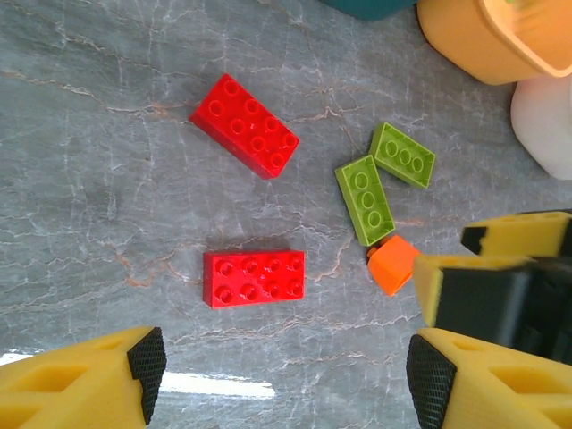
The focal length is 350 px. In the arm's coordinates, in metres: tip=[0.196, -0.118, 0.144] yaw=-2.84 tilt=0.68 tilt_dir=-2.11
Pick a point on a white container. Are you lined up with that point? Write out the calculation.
White container: at (541, 113)
Spot straight below the gripper: (171, 271)
Gap right in the image ~ 0.348 m
Gap up in the image ~ 0.125 m
Image right, in the arm's axes = (cos(yaw), sin(yaw)) = (cos(-2.84), sin(-2.84)) = (-0.955, -0.297)
Image up, in the arm's axes = (-sin(yaw), cos(yaw)) = (0.297, -0.955)
Move = gap right * image right + gap up * image up = 0.348 * (-0.955, -0.297) + 0.125 * (0.297, -0.955) = (-0.295, -0.223) m
Goal = tip + move = (0.196, -0.118) + (-0.295, -0.223) = (-0.099, -0.341) m
Length of the move = sqrt((-0.295)**2 + (-0.223)**2) = 0.370 m
Lined up (within 0.02 m)? 0.370 >= 0.02, so no
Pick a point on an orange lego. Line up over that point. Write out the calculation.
Orange lego: at (390, 264)
Spot straight below the gripper: (171, 271)
Gap right in the image ~ 0.158 m
Gap up in the image ~ -0.007 m
Image right, in the arm's axes = (cos(yaw), sin(yaw)) = (cos(-2.84), sin(-2.84)) = (-0.955, -0.297)
Image up, in the arm's axes = (-sin(yaw), cos(yaw)) = (0.297, -0.955)
Move = gap right * image right + gap up * image up = 0.158 * (-0.955, -0.297) + (-0.007) * (0.297, -0.955) = (-0.153, -0.040) m
Goal = tip + move = (0.196, -0.118) + (-0.153, -0.040) = (0.043, -0.158) m
Length of the move = sqrt((-0.153)**2 + (-0.040)**2) = 0.158 m
Lined up to begin with (within 0.02 m)? 0.158 >= 0.02, so no
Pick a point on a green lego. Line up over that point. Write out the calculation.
Green lego: at (358, 178)
Spot straight below the gripper: (171, 271)
Gap right in the image ~ 0.139 m
Gap up in the image ~ 0.059 m
Image right, in the arm's axes = (cos(yaw), sin(yaw)) = (cos(-2.84), sin(-2.84)) = (-0.955, -0.297)
Image up, in the arm's axes = (-sin(yaw), cos(yaw)) = (0.297, -0.955)
Move = gap right * image right + gap up * image up = 0.139 * (-0.955, -0.297) + 0.059 * (0.297, -0.955) = (-0.115, -0.098) m
Goal = tip + move = (0.196, -0.118) + (-0.115, -0.098) = (0.081, -0.216) m
Length of the move = sqrt((-0.115)**2 + (-0.098)**2) = 0.151 m
Lined up to begin with (within 0.02 m)? 0.151 >= 0.02, so no
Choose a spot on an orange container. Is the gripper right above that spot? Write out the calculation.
Orange container: at (501, 40)
Spot straight below the gripper: (171, 271)
Gap right in the image ~ 0.241 m
Gap up in the image ~ 0.165 m
Image right, in the arm's axes = (cos(yaw), sin(yaw)) = (cos(-2.84), sin(-2.84)) = (-0.955, -0.297)
Image up, in the arm's axes = (-sin(yaw), cos(yaw)) = (0.297, -0.955)
Move = gap right * image right + gap up * image up = 0.241 * (-0.955, -0.297) + 0.165 * (0.297, -0.955) = (-0.181, -0.229) m
Goal = tip + move = (0.196, -0.118) + (-0.181, -0.229) = (0.015, -0.347) m
Length of the move = sqrt((-0.181)**2 + (-0.229)**2) = 0.292 m
Lined up (within 0.02 m)? 0.292 >= 0.02, so no
